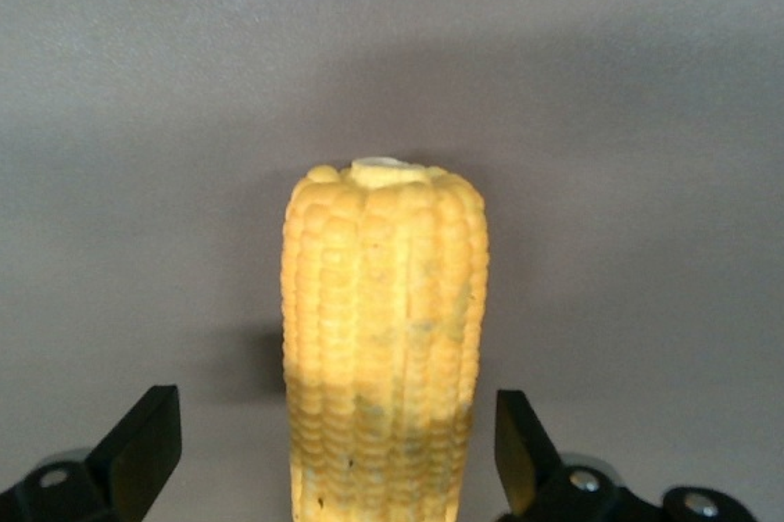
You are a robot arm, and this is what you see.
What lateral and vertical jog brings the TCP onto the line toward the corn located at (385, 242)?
The move is 12 mm right and 57 mm up.
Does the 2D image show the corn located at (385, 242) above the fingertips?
Yes.
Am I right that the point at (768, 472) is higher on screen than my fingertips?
No.
